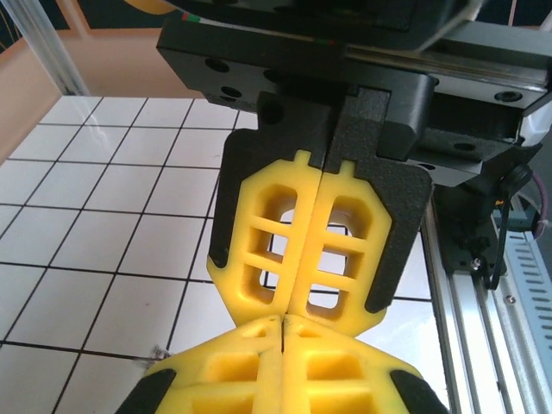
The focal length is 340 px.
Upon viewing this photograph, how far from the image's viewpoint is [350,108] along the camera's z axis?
81 mm

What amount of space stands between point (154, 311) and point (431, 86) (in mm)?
409

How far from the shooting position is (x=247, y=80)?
0.096 metres

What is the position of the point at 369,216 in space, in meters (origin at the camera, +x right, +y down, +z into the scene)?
(0.024, 0.002, 0.087)

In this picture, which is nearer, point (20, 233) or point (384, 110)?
point (384, 110)

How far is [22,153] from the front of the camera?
24.20 inches

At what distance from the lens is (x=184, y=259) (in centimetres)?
45.6

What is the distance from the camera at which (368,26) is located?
0.270 ft

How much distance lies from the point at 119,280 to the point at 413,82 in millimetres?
449

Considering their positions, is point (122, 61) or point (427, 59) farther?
point (122, 61)

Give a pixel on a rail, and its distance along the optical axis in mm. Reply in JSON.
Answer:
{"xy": [483, 285], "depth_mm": 406}

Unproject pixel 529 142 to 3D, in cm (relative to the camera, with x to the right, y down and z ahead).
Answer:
(25.3, -6.6, 33.5)

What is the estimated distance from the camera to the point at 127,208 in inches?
20.41

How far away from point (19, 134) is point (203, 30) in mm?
748

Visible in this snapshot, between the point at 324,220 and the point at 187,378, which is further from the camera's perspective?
the point at 324,220

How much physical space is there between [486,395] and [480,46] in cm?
37.7

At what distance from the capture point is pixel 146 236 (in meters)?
0.484

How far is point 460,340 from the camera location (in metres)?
0.372
